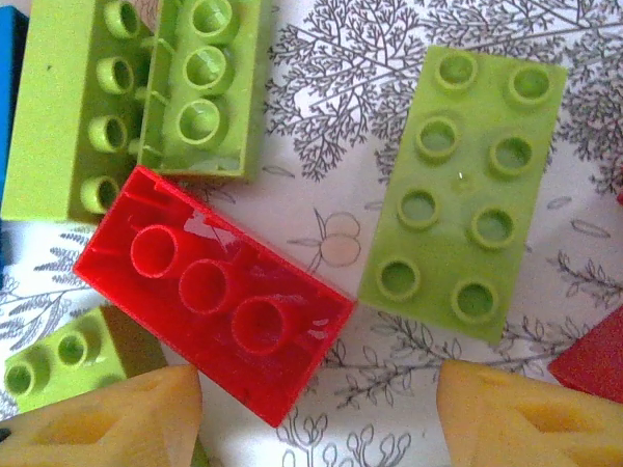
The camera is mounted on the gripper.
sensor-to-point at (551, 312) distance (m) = 0.100
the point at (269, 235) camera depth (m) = 0.117
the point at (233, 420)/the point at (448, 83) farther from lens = point at (233, 420)
